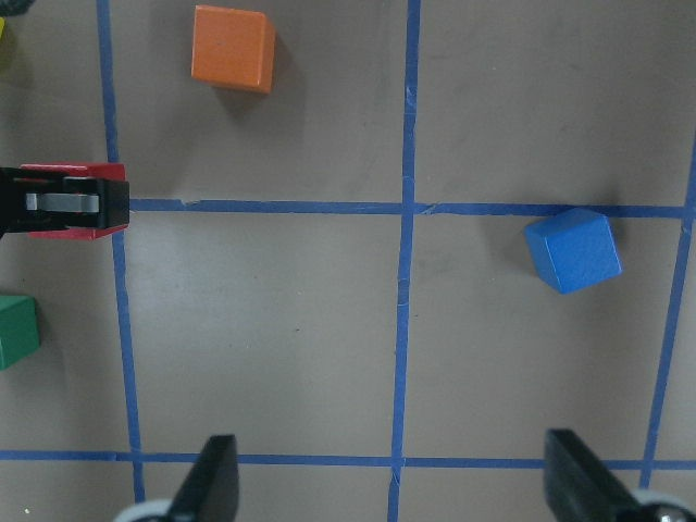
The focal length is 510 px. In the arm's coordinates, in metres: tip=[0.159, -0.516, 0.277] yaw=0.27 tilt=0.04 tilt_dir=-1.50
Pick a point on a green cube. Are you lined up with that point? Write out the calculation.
Green cube: at (17, 310)
Going straight down, the gripper lands at: (367, 279)
Error right in the picture ≈ -0.294 m
Error up in the picture ≈ -0.018 m
Picture right, in the arm's axes = (cos(yaw), sin(yaw)) = (cos(0.27), sin(0.27)) = (0.964, 0.267)
Picture up, in the arm's axes = (-sin(yaw), cos(yaw)) = (-0.267, 0.964)
Move = error right × picture right + error up × picture up = -0.294 × (0.964, 0.267) + (-0.018) × (-0.267, 0.964) = (-0.279, -0.096) m
New position = tip + move = (0.159, -0.516) + (-0.279, -0.096) = (-0.120, -0.612) m
Distance to move = √((-0.279)² + (-0.096)²) = 0.295 m
Lined up (within 0.02 m)? 0.295 ≥ 0.02, so no
